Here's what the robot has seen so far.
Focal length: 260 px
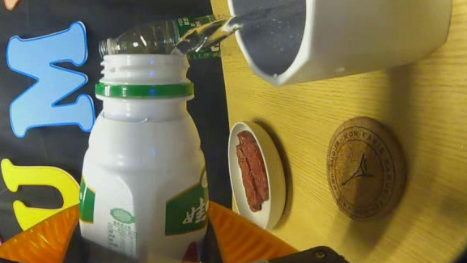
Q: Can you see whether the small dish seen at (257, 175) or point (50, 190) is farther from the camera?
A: point (50, 190)
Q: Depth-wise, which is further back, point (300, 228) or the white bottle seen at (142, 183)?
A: point (300, 228)
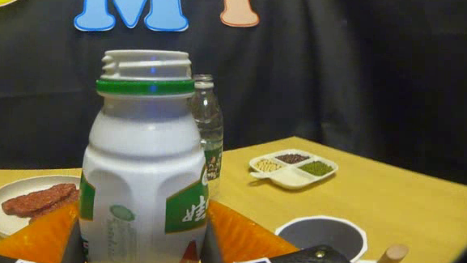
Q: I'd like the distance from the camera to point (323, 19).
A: 89 cm
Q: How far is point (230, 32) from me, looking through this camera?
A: 78 cm
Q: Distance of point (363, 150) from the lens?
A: 94 cm
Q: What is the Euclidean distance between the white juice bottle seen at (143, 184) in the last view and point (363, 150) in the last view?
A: 102 cm
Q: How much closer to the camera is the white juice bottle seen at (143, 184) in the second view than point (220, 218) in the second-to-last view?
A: 4 cm
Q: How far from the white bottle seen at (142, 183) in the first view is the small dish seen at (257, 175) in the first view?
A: 32 cm
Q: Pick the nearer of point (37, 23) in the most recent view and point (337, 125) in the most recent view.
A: point (37, 23) in the most recent view
